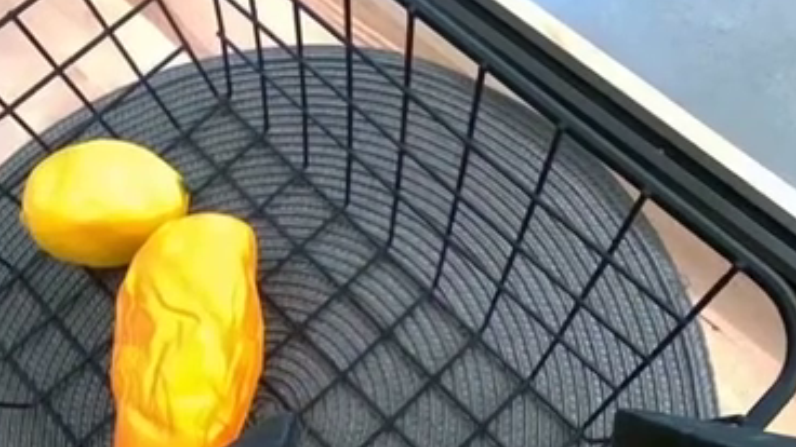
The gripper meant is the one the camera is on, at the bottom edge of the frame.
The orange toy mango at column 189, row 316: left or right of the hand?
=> left
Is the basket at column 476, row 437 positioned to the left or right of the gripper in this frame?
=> right
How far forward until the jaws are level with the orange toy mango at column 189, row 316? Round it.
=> 0.15 metres
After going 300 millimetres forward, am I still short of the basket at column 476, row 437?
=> no
